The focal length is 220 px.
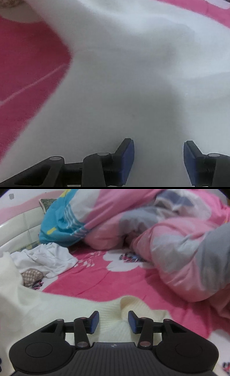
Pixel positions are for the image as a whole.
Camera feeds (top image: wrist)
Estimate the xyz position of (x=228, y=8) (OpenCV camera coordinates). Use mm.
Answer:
(264, -210, 446)

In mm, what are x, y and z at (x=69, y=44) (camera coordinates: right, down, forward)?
(-43, -45, 199)

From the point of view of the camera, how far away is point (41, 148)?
14.6 cm

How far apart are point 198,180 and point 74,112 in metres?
0.106

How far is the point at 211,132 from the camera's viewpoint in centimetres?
19.1

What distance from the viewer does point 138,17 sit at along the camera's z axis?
25.5cm

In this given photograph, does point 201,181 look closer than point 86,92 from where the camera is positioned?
Yes

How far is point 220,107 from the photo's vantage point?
0.205 meters

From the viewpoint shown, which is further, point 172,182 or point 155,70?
point 155,70

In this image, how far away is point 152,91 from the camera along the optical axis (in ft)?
0.641

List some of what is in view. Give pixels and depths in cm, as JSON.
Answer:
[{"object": "cream knit sweater", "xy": [129, 43], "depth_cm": 21.6}]

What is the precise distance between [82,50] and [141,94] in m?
0.068

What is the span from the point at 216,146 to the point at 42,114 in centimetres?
15.4

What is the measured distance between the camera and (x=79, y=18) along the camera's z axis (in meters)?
0.199

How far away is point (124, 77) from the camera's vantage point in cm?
19.7

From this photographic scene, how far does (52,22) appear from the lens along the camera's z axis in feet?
0.642

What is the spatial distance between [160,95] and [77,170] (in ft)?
0.392

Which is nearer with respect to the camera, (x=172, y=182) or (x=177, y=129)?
(x=172, y=182)
